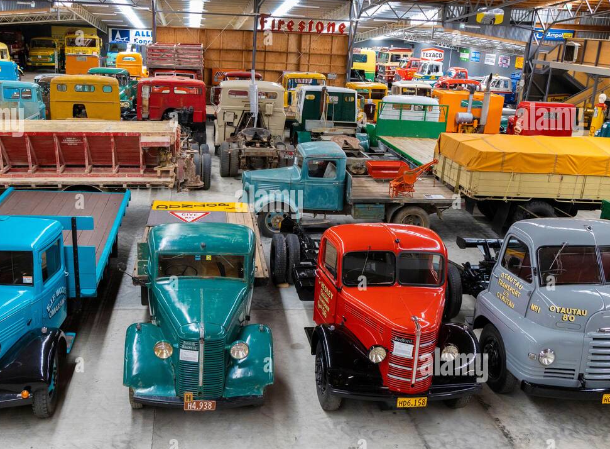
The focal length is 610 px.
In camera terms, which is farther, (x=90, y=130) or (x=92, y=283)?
(x=90, y=130)

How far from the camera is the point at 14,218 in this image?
7.30 meters

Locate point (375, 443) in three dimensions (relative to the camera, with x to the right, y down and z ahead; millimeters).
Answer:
(743, 2302, 6432)

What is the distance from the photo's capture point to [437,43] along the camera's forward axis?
48.6 m

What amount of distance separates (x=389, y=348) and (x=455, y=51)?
55.7 metres

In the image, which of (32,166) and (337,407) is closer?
(337,407)

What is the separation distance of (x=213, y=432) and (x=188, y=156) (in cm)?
991

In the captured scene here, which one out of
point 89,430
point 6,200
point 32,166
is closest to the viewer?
point 89,430

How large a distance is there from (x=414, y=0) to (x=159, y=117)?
59.6 feet

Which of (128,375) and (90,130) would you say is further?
(90,130)

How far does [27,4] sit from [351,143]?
108 feet

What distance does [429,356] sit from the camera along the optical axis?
6622 millimetres

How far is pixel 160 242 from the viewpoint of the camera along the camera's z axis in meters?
7.26

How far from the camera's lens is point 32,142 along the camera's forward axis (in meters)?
12.7

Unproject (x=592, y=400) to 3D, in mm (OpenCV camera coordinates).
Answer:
(3091, 1897, 6749)

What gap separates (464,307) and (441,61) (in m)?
38.7

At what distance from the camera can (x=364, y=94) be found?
27160 mm

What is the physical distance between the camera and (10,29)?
49.8 m

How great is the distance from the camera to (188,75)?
2606 cm

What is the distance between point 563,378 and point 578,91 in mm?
32061

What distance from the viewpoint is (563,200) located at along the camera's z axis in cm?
1297

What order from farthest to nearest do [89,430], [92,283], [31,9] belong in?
[31,9], [92,283], [89,430]

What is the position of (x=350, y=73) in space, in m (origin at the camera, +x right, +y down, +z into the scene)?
(2.41, -8.11, 33.02)
